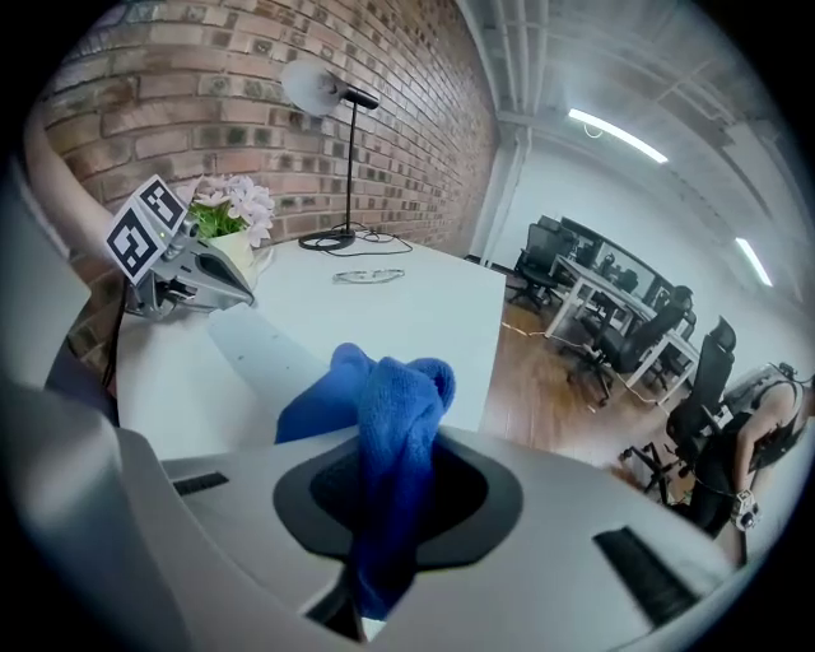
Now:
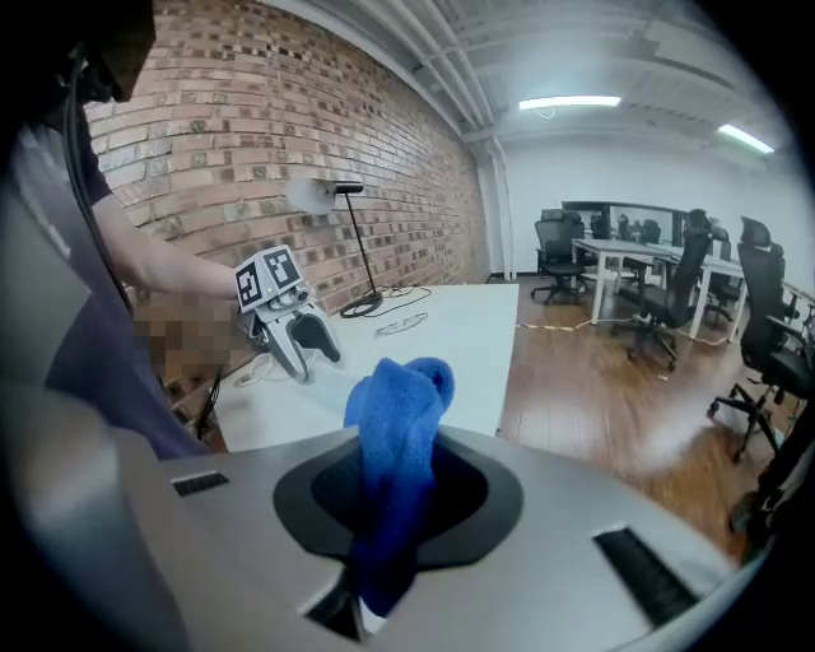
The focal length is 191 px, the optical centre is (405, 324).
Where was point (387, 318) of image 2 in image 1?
[354, 263]
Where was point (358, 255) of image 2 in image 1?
[342, 180]
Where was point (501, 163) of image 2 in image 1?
[523, 155]
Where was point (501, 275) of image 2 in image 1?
[477, 260]
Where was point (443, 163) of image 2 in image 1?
[469, 126]
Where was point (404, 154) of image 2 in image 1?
[435, 97]
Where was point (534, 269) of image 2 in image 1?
[511, 266]
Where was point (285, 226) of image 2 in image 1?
[267, 116]
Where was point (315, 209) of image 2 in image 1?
[310, 108]
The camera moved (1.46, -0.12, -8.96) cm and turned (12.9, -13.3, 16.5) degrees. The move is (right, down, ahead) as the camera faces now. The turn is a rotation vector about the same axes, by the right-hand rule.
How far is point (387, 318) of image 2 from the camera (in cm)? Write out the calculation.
Same point in image 1: (354, 263)
Lens distortion: small
Without the rotation = (354, 263) rotated by (-12.9, 13.3, -16.5) degrees = (392, 318)
Parallax in x = 392 − 387 = 5 px, too small to triangulate
Depth by eye ≈ 55.0 cm
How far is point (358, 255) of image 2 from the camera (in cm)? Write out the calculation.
Same point in image 1: (342, 180)
Lens distortion: too large to triangulate
Depth by eye ≈ 79.1 cm
